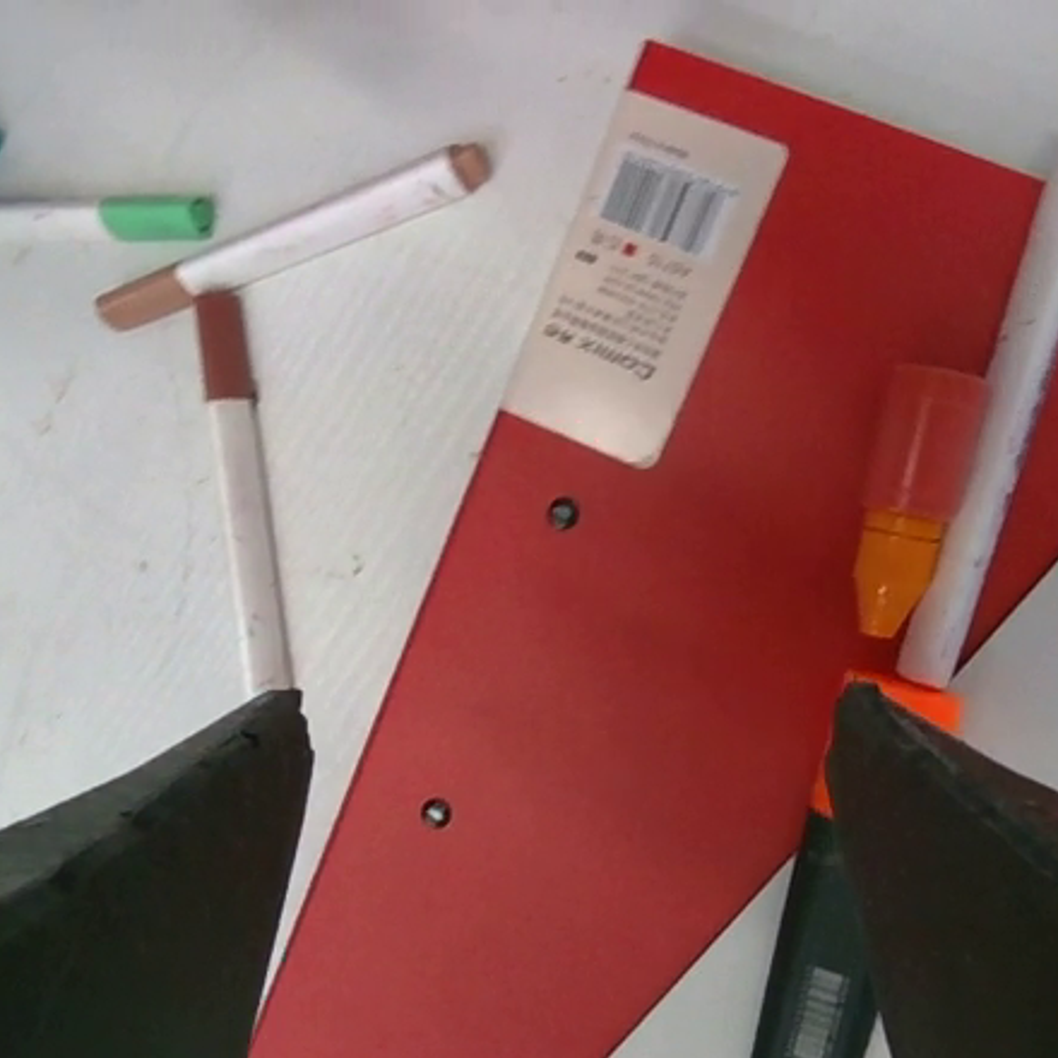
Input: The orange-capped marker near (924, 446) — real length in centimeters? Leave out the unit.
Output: 5.8
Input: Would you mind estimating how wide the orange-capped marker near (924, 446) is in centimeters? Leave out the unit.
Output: 1.9
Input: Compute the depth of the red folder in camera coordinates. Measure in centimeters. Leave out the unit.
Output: 25.4
